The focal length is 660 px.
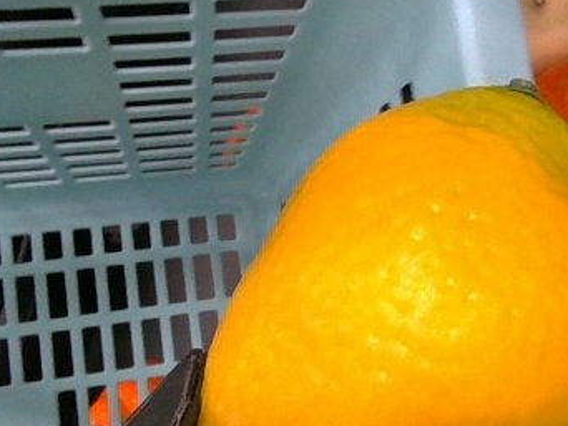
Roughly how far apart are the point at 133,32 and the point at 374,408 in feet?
0.45

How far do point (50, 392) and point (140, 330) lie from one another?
1.87 inches

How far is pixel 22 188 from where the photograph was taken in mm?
292

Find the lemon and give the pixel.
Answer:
(419, 352)

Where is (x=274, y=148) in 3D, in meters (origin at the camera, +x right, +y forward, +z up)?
(-0.004, 0.282, 0.027)

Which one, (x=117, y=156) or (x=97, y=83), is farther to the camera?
(x=117, y=156)

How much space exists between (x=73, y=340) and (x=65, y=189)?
69mm

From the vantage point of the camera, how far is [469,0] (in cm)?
15.2

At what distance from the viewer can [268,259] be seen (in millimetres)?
86

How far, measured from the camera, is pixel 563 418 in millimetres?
71

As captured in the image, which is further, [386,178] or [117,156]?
[117,156]

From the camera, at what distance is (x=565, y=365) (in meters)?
0.07

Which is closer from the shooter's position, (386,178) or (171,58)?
(386,178)

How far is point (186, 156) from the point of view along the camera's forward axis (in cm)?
28.4

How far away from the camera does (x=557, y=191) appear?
0.08 m

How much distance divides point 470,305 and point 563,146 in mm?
28

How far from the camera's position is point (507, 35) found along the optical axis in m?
0.15

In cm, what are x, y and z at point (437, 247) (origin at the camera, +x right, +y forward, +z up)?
(1.7, 7.1, -0.4)
